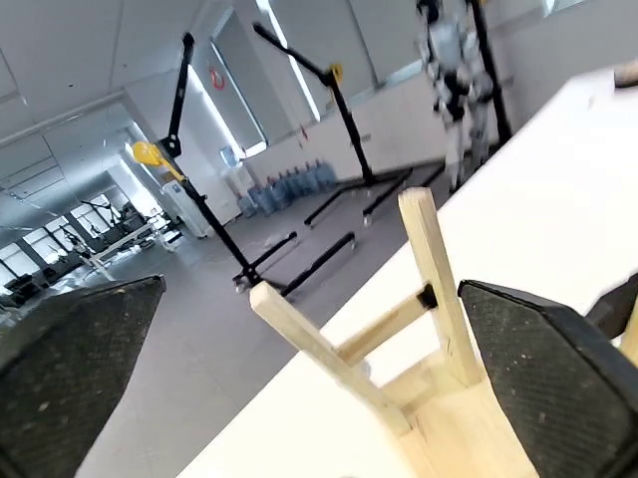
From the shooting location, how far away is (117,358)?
0.074 meters

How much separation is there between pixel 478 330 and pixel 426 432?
27.9 centimetres

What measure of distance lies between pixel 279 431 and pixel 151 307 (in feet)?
1.361

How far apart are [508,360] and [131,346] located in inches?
3.76

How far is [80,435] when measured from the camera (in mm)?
60

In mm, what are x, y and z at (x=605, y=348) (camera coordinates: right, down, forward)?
(52, 16, 54)

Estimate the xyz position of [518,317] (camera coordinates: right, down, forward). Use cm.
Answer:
(4.6, 1.3, 7.0)

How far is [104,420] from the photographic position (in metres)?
0.069

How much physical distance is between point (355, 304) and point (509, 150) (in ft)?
2.115

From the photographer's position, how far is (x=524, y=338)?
0.222 ft

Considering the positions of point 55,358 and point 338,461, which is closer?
point 55,358

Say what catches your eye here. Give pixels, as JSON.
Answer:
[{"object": "crossbar", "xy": [385, 325]}]

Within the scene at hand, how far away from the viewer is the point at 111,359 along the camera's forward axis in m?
0.072

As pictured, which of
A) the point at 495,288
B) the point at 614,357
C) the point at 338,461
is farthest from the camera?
the point at 338,461

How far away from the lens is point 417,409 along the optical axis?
0.331 m

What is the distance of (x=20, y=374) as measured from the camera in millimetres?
47

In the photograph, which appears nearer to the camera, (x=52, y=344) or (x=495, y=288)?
(x=52, y=344)

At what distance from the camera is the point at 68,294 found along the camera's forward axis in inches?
2.66
